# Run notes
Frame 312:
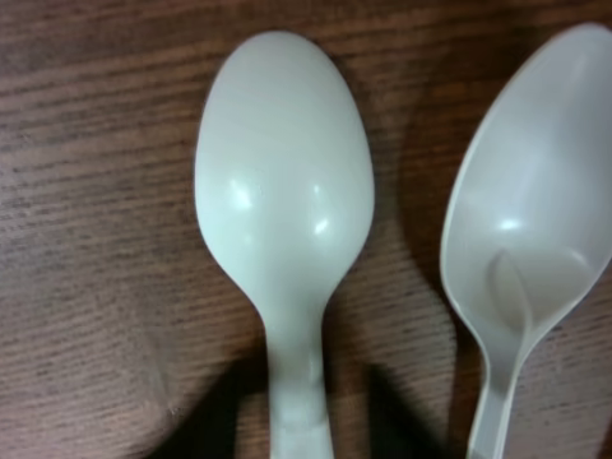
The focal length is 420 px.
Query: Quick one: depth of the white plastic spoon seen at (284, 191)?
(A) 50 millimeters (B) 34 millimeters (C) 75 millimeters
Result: (C) 75 millimeters
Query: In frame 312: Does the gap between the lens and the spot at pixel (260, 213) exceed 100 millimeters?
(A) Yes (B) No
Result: (B) No
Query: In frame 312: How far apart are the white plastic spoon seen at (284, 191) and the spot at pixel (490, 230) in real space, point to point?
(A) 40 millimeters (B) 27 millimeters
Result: (A) 40 millimeters
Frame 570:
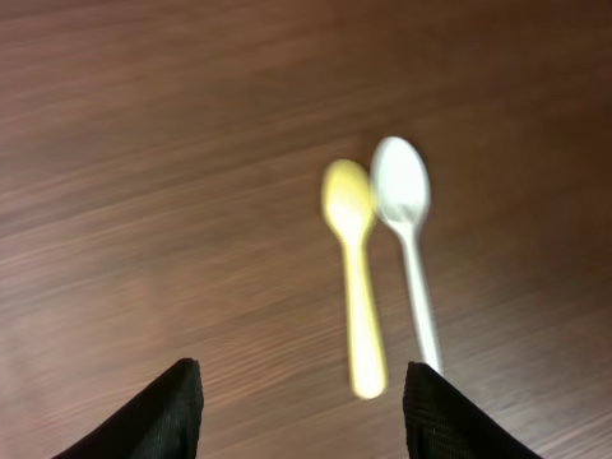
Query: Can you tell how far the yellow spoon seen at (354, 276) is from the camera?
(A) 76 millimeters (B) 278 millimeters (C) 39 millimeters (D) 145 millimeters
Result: (B) 278 millimeters
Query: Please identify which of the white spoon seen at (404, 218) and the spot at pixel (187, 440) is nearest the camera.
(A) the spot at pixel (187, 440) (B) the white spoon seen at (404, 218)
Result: (A) the spot at pixel (187, 440)
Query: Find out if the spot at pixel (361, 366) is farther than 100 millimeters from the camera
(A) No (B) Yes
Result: (B) Yes
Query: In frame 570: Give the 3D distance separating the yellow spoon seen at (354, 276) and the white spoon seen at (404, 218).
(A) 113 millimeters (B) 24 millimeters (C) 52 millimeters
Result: (C) 52 millimeters
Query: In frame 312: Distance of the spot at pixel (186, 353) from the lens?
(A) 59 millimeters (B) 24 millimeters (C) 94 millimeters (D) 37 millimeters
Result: (C) 94 millimeters
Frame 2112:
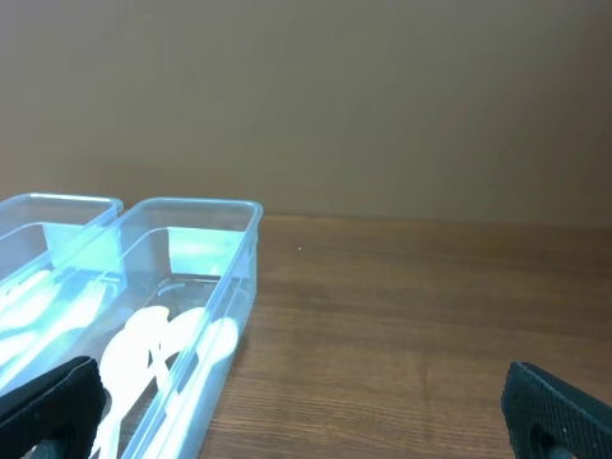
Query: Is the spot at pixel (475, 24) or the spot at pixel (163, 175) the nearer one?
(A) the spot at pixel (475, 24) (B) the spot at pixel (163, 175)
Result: (A) the spot at pixel (475, 24)
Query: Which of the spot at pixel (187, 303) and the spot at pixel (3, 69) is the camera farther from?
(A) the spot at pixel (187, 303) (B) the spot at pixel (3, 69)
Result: (B) the spot at pixel (3, 69)
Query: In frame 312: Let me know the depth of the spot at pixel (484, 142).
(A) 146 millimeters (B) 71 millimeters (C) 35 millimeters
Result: (B) 71 millimeters
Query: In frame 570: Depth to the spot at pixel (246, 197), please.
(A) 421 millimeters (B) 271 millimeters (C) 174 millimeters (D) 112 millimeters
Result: (B) 271 millimeters
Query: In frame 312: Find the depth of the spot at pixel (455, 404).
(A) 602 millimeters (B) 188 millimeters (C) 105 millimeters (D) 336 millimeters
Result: (C) 105 millimeters
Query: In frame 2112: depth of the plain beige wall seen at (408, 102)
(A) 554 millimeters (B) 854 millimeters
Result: (A) 554 millimeters
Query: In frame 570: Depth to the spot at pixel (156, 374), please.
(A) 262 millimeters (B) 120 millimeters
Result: (A) 262 millimeters
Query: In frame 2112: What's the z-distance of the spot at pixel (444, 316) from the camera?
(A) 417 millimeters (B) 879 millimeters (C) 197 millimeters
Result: (A) 417 millimeters
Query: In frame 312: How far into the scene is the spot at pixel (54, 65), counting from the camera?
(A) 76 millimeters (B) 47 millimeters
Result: (A) 76 millimeters
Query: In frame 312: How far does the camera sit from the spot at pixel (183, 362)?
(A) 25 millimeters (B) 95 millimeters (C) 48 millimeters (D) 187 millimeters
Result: (B) 95 millimeters
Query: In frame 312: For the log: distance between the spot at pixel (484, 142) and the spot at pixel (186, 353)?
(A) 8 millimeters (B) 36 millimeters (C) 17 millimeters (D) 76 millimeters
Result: (D) 76 millimeters
